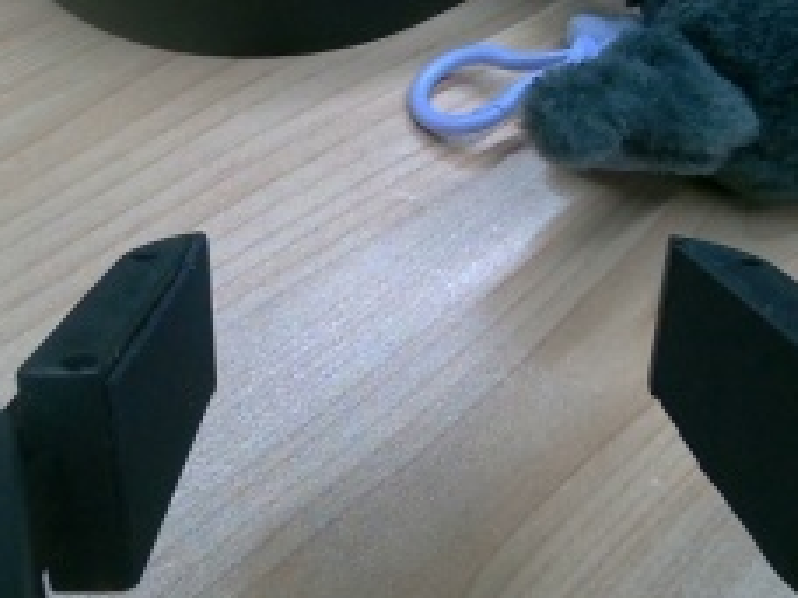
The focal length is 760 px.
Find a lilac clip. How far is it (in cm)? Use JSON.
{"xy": [502, 57], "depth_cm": 17.7}
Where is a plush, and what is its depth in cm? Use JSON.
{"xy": [792, 85], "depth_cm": 13.4}
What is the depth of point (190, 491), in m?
0.13
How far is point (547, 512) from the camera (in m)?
0.12
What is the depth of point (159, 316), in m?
0.08
